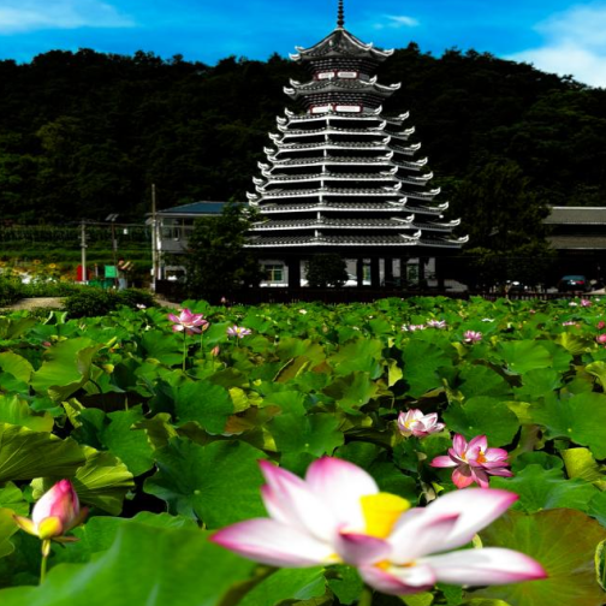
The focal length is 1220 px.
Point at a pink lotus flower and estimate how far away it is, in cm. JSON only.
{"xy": [376, 532], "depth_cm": 100.3}
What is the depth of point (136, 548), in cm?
102.4
